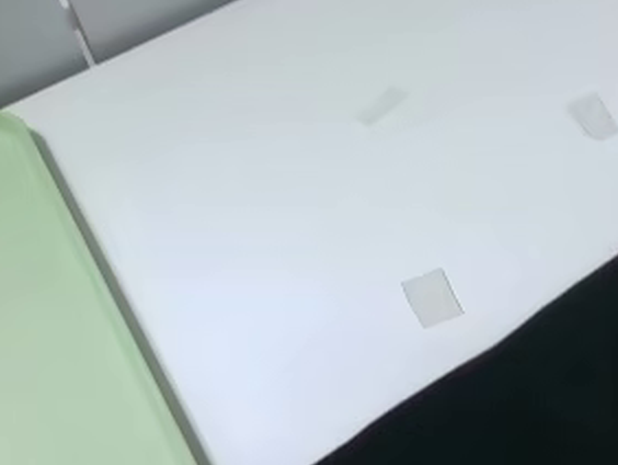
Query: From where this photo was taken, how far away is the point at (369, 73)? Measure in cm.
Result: 70 centimeters
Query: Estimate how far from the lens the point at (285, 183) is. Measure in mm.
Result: 659 millimeters
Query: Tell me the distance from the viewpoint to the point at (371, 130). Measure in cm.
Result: 67 centimeters
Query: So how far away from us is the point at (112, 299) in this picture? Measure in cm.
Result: 62 centimeters
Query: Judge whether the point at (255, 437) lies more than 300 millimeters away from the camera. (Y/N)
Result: Y
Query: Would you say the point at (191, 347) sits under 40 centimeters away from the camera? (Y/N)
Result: N
